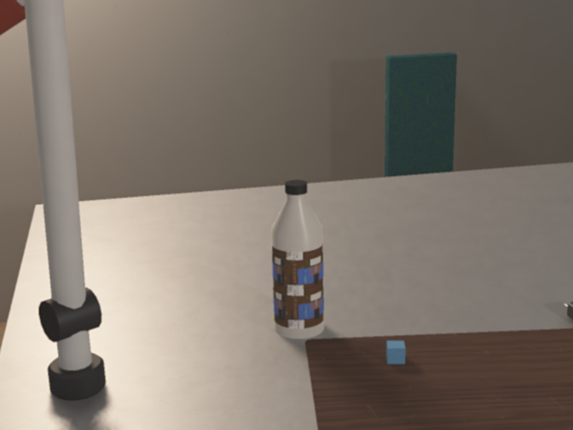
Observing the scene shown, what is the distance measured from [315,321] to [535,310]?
328 millimetres

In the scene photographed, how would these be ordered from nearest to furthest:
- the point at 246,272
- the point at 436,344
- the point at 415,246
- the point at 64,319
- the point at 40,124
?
1. the point at 40,124
2. the point at 64,319
3. the point at 436,344
4. the point at 246,272
5. the point at 415,246

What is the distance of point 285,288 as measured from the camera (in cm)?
117.7

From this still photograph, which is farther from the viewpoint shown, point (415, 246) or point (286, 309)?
point (415, 246)

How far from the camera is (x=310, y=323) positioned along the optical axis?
3.909 ft

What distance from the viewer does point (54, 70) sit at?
3.049ft

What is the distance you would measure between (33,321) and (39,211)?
558 mm

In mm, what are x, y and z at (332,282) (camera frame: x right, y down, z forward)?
(74, 107, 1383)

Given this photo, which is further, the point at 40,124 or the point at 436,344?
the point at 436,344

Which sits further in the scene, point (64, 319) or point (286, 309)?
point (286, 309)

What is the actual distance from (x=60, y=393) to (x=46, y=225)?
208mm

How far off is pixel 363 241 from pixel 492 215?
11.40 inches

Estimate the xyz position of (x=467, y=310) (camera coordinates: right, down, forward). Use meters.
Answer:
(0.263, 0.138, 1.272)

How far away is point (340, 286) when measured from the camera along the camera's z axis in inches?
53.88

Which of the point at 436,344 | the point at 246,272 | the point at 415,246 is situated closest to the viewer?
the point at 436,344

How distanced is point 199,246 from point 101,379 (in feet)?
1.709

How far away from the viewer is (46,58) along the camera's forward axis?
923 mm

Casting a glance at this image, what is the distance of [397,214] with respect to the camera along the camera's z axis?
170.7 cm

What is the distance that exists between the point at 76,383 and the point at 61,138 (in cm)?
29.6

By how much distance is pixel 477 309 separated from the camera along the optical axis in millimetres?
1274

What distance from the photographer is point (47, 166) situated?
0.964 meters

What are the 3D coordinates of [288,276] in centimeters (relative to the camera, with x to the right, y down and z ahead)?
(0.3, 8.3, 116.9)

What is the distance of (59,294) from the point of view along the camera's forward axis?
101.7 cm
